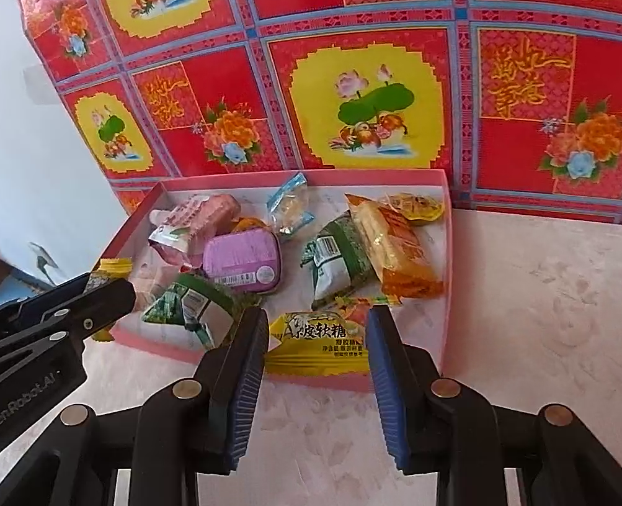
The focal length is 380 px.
### Need depth of the spot at pixel [560, 161] from the camera. (in centimeters)
approximately 22.8 centimetres

### Is the spot at pixel [10, 153] less than 120 centimetres from the camera? Reply YES or NO.
YES

### Which one is closer to the lens, the spot at pixel [616, 181] or the spot at pixel [333, 367], in this image?
the spot at pixel [333, 367]

### What's the straight distance from the spot at pixel [333, 367] over to the spot at pixel [560, 161] in centimeters?
approximately 22.9 centimetres

### At what distance from the camera does the spot at pixel [46, 96] appear in centimeters?
approximately 37.4 centimetres

### nearer the camera? the spot at pixel [232, 400] or the spot at pixel [464, 25]
the spot at pixel [232, 400]

### Between the spot at pixel [232, 400] and the spot at pixel [10, 153], what's the distance in centimeters?
approximately 74.3 centimetres

